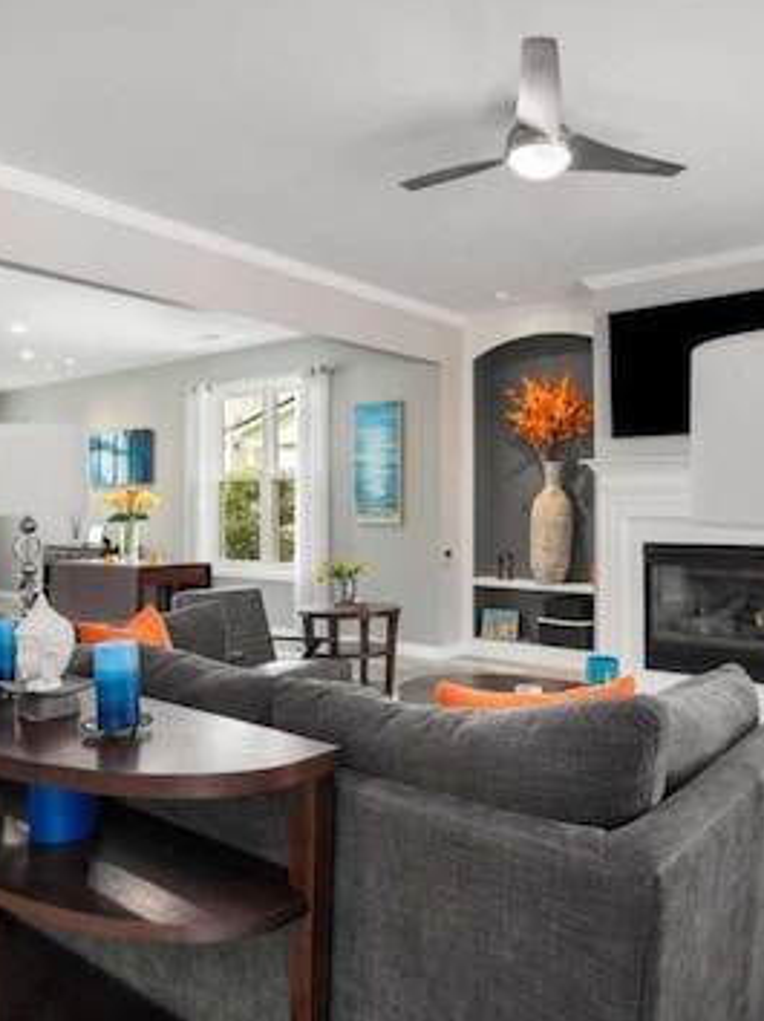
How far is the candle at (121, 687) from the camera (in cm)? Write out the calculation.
Edge pixels: (117, 640), (120, 733)
Real size ≈ 16.8 cm
Apparent size = √((120 − 117)² + (733 − 640)²) = 93 px
Focal length ≈ 850 px
Depth = focal length × real size / apparent size = 850 × 16.8 / 93 = 153.5 cm
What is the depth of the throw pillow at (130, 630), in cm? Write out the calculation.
Edge pixels: (77, 627), (169, 630)
Real size ≈ 32.0 cm
Apparent size = √((169 − 77)² + (630 − 627)²) = 92 px
Depth = focal length × real size / apparent size = 850 × 32.0 / 92 = 295.7 cm
